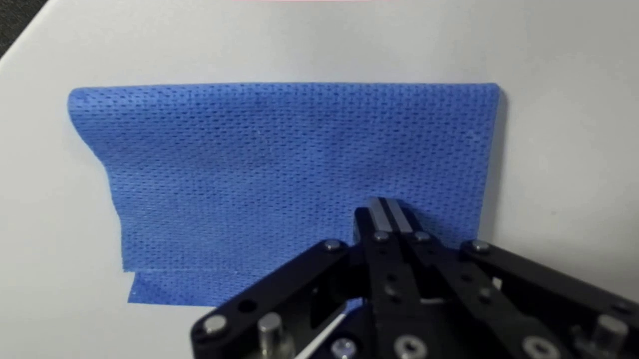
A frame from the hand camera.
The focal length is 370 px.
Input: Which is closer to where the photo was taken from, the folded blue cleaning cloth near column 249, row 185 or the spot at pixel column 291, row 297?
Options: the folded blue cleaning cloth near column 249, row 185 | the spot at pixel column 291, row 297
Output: the spot at pixel column 291, row 297
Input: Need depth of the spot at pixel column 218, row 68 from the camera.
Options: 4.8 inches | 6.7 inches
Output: 6.7 inches
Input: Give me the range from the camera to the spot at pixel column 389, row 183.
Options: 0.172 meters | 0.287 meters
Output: 0.172 meters
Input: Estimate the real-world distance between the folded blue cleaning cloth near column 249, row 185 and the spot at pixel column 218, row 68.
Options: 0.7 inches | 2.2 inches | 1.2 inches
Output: 2.2 inches
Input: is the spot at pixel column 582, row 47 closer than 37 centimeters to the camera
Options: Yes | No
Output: Yes
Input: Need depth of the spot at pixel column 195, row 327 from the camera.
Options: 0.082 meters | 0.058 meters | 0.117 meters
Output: 0.082 meters
